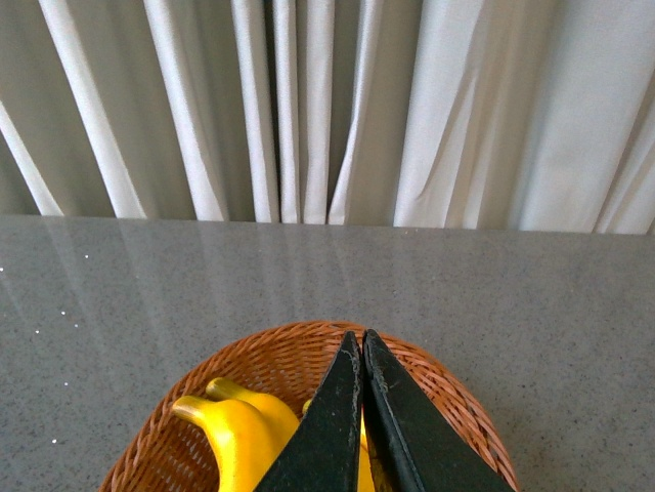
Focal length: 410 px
Q1. What's the spatial distance between point [505, 431] and the bananas located at [239, 441]?
A. 6.5cm
B. 9.8cm
C. 22.1cm
D. 14.7cm
A1. C

Q2. Work out whether the bananas located at [239, 441] or point [425, 451] is the more distant one.
A. the bananas located at [239, 441]
B. point [425, 451]
A2. A

Q3. Of point [435, 52] and point [505, 431], which is a longer way from the camera?
A. point [505, 431]
B. point [435, 52]
A3. B

Q4. Is point [15, 75] more distant from the camera than 90cm?
A. No
B. Yes
A4. A

Q5. Between point [182, 440] and point [573, 400], which is nearer the lens?
A. point [573, 400]
B. point [182, 440]
A5. B

Q6. What distance separates point [464, 356] from the camera?
A. 117.3cm
B. 68.3cm
C. 201.4cm
D. 39.8cm
A6. D

